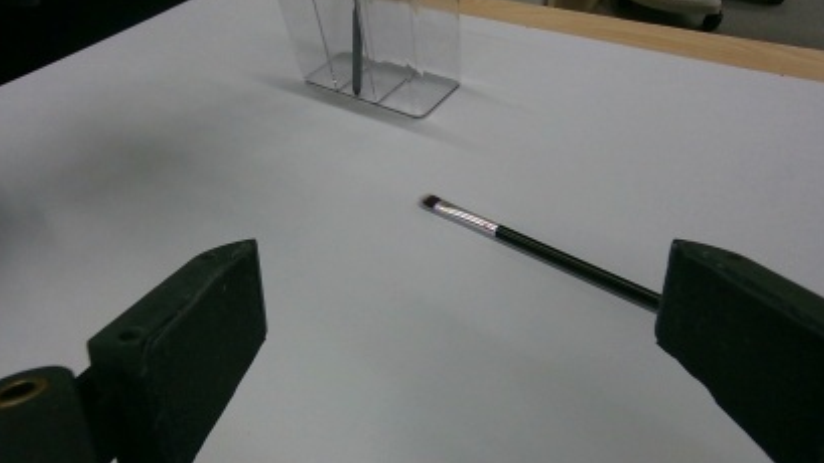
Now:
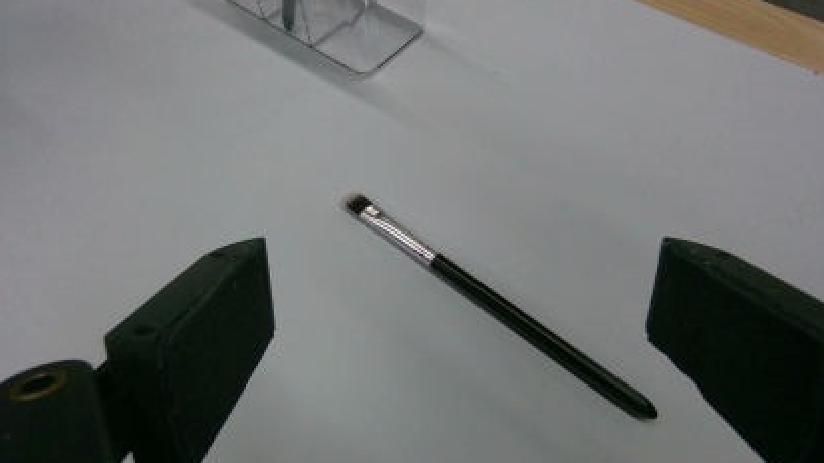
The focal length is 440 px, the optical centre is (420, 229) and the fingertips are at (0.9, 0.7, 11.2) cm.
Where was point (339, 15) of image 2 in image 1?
[394, 81]
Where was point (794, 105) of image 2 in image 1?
[769, 99]
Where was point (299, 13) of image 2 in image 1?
[364, 83]
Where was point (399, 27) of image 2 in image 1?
[441, 83]
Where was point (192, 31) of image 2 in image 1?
[283, 104]
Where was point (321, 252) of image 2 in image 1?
[406, 235]
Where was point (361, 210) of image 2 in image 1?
[434, 204]
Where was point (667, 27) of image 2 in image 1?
[654, 60]
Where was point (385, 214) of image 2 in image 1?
[453, 204]
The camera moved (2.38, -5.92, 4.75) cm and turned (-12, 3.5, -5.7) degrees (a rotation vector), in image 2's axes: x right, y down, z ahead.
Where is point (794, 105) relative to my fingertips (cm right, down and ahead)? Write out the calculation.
Match in image 1: (769, 99)
Lens distortion: small
With the camera's turn undone = (769, 99) rotated by (12, -3.5, 5.7) degrees = (768, 37)
Disparity in y = 37 - 105 = -68 px
Pixels from centre = 37 - 229 = -192 px
Depth = (focal length * move down - pixels from centre * move ahead) / disparity = (440 * (-5.92) - (-192) * 4.75) / (-68) = (-2604.8 - (-912)) / (-68) = -1692.8 / (-68) = 24.9 cm
Right of the camera ~ 21.5 cm
Down from the camera ~ -7.1 cm
Offset = (right, down, depth) - fingertips = (21.5, -7.1, 24.9) - (0.9, 0.7, 11.2) = (20.6, -7.8, 13.7) cm
Would the fingertips close on that exact spot? no
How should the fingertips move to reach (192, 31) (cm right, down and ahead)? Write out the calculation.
Match in image 1: (283, 104)
Lens distortion: small
With the camera's turn undone = (283, 104) rotated by (12, -3.5, 5.7) degrees = (258, -24)
Disparity in x = 258 - 192 = 66 px
Pixels from centre = 258 - 420 = -162 px
Depth = (focal length * move right - pixels from centre * move ahead) / disparity = (440 * 2.38 - (-162) * 4.75) / 66 = (1047.2 - (-769.5)) / 66 = 1816.7 / 66 = 27.5 cm
Right of the camera ~ -14.4 cm
Down from the camera ~ -12.6 cm
Offset = (right, down, depth) - fingertips = (-14.4, -12.6, 27.5) - (0.9, 0.7, 11.2) = (-15.3, -13.3, 16.3) cm
Would the fingertips close on that exact spot? no
